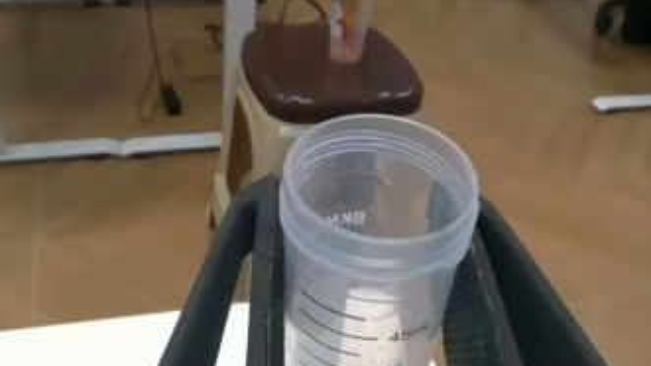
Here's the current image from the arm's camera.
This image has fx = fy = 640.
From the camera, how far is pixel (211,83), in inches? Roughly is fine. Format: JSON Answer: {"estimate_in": 77}
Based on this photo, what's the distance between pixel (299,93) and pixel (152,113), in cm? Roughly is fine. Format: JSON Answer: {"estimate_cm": 88}
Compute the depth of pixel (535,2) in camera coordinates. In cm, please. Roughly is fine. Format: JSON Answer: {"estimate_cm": 271}
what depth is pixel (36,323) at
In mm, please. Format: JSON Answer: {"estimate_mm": 1183}
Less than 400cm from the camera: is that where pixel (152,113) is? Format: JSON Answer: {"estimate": true}
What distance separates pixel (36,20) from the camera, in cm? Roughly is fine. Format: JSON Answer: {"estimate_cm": 214}
